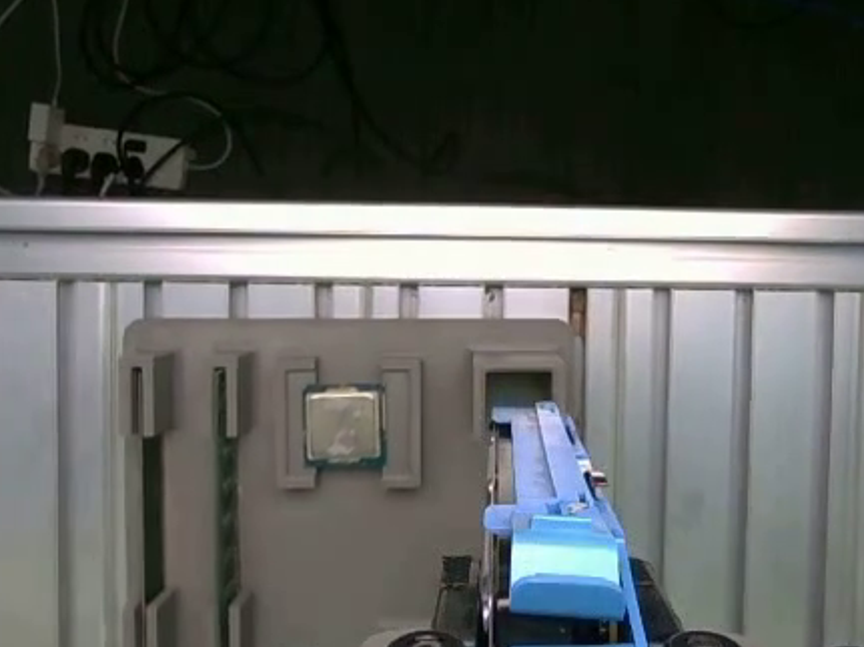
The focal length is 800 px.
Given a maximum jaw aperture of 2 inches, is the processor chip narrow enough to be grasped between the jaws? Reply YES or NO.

YES.

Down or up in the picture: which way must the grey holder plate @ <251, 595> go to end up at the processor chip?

up

